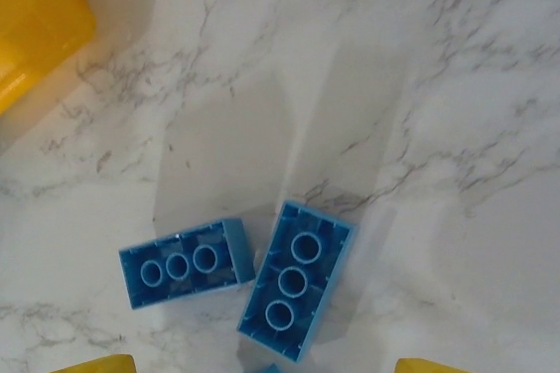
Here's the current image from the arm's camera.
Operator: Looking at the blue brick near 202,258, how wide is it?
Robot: 3.0 cm.
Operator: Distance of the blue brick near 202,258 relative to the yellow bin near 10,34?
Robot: 15.2 cm.
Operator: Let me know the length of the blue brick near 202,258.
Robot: 6.7 cm.
